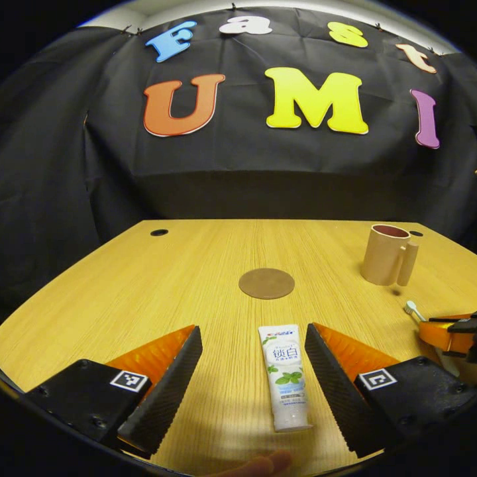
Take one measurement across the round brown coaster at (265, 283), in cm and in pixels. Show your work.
Physical size: about 8.9 cm
Edges: (238, 283), (294, 283)
Size in the image = 294 - 238 = 56 px
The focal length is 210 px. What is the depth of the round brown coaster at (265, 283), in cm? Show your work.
Depth = focal length * physical size / size in the image = 210 * 8.9 / 56 = 33.4 cm
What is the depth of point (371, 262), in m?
0.309
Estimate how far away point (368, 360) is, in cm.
8.7
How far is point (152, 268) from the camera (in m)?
0.367
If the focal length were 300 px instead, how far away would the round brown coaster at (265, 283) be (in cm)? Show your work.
Depth = focal length * physical size / size in the image = 300 * 8.9 / 56 = 47.7 cm
